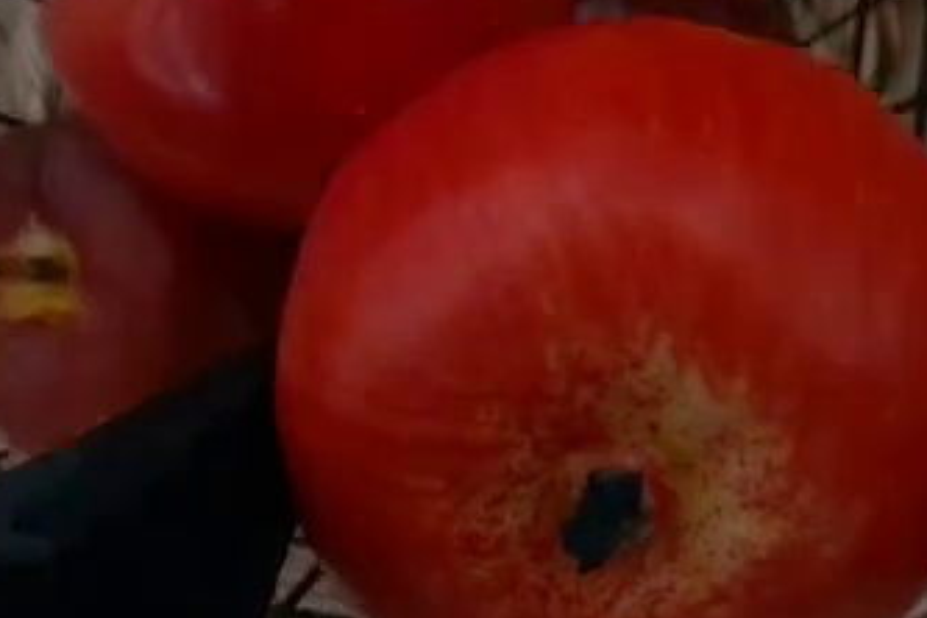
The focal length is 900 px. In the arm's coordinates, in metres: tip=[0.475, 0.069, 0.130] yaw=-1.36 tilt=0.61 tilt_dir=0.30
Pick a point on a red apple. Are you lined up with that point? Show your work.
Red apple: at (644, 360)
Spot straight below the gripper: (632, 380)
Gap right in the picture ≈ 0.000 m
Gap up in the picture ≈ -0.002 m
Picture right, in the arm's axes = (cos(yaw), sin(yaw)) = (cos(-1.36), sin(-1.36)) = (0.209, -0.978)
Picture up, in the arm's axes = (-sin(yaw), cos(yaw)) = (0.978, 0.209)
Move = gap right × picture right + gap up × picture up = 0.000 × (0.209, -0.978) + (-0.002) × (0.978, 0.209) = (-0.002, 0.000) m
Goal = tip + move = (0.475, 0.069) + (-0.002, 0.000) = (0.473, 0.069) m
Length of the move = √((-0.002)² + 0.000²) = 0.002 m
Lined up (within 0.02 m)? 0.002 < 0.02, so yes
